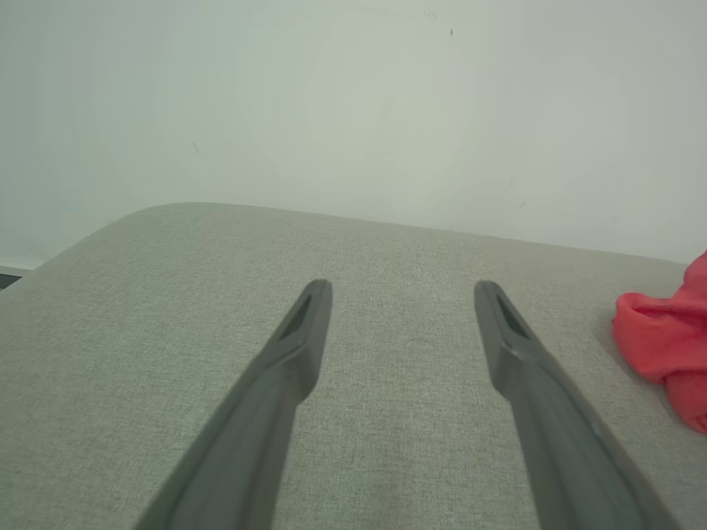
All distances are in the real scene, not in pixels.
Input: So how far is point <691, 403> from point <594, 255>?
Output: Around 270 mm.
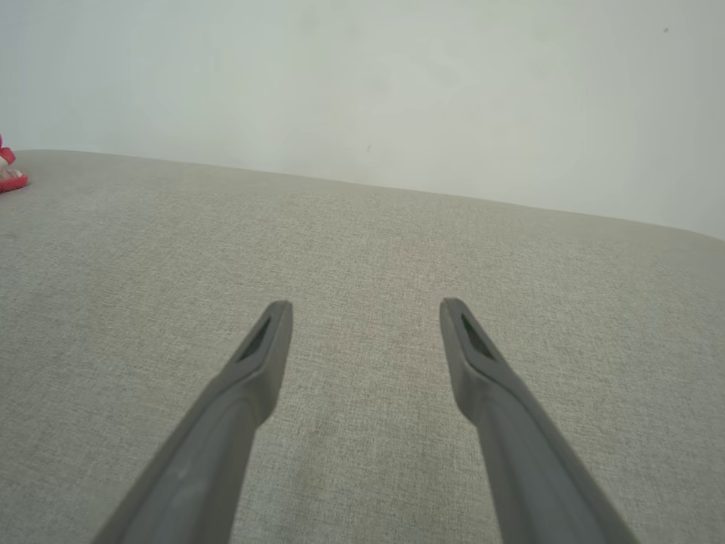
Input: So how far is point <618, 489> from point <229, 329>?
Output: Around 225 mm.
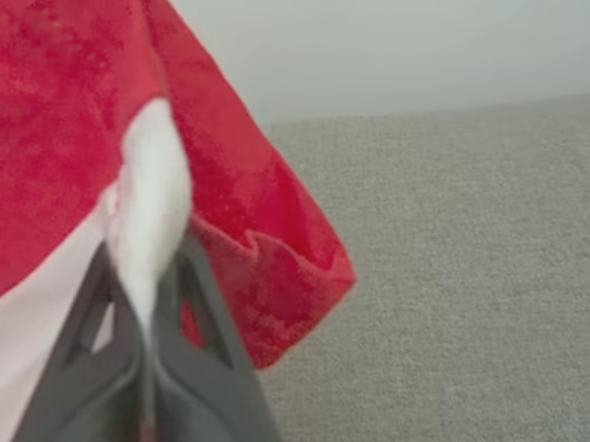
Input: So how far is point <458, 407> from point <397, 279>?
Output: Around 70 mm.
